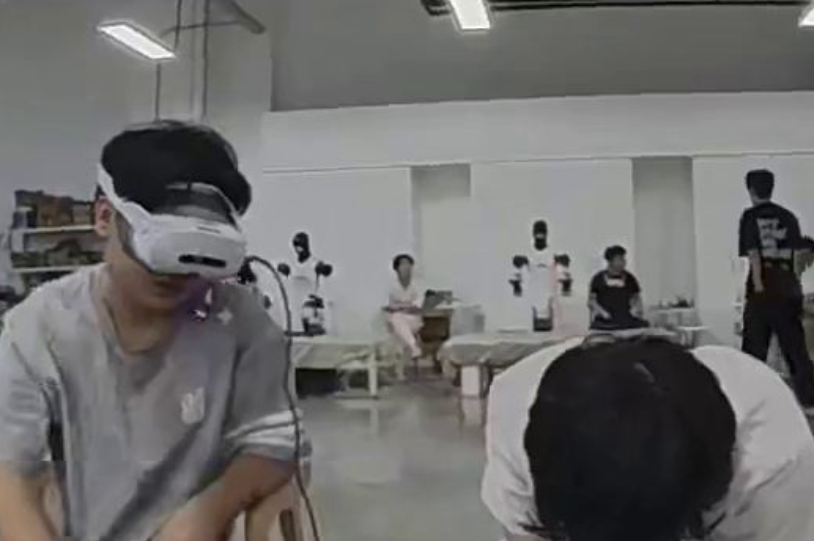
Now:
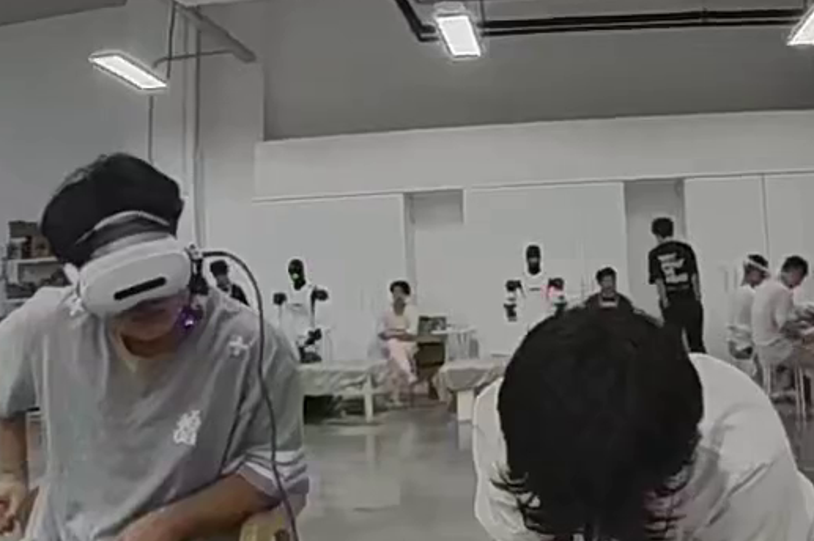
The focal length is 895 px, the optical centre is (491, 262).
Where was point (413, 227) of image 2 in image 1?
[419, 200]
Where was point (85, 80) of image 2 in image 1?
[93, 50]
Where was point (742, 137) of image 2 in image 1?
[751, 117]
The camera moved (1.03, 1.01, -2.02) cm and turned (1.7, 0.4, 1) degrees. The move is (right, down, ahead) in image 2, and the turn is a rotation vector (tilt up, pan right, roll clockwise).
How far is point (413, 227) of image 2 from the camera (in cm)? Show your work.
Same point in image 1: (419, 200)
Lens distortion: small
Corrected for the turn = (419, 200) rotated by (-1.7, -0.4, -1) degrees = (412, 228)
Shift in x = 412 - 413 = -1 px, too small to triangulate
Depth: about 884.9 cm
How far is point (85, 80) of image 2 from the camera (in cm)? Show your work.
Same point in image 1: (93, 50)
Lens distortion: too large to triangulate
Depth: about 894.7 cm
